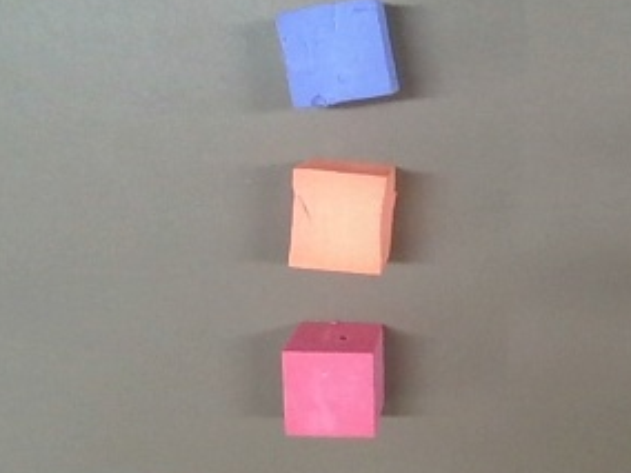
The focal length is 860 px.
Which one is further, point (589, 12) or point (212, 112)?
point (212, 112)

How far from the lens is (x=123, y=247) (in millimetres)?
632

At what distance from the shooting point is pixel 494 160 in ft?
1.886

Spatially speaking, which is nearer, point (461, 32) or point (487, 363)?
point (461, 32)

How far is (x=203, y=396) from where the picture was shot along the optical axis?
2.119ft

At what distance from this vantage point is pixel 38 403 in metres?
0.668

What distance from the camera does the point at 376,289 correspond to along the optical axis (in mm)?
607

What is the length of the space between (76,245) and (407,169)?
0.787 feet

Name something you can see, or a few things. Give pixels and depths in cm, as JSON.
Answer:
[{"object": "orange block", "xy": [341, 220], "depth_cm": 54.6}, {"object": "red-pink cube", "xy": [332, 380], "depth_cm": 56.6}, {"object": "purple-blue cube", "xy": [334, 49], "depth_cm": 51.9}]

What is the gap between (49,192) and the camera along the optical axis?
0.632m

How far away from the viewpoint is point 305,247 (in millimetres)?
555

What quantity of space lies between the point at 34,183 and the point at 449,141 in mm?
290

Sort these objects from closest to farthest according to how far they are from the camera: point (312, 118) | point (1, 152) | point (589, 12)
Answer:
1. point (589, 12)
2. point (312, 118)
3. point (1, 152)

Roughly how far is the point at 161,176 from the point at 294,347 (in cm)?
15.2

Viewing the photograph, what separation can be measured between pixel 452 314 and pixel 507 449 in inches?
4.34

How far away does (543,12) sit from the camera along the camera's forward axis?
0.549m

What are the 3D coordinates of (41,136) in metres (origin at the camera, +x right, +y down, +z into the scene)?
(-0.186, -0.069, 0.624)

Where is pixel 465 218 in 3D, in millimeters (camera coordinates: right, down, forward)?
(104, -12, 587)
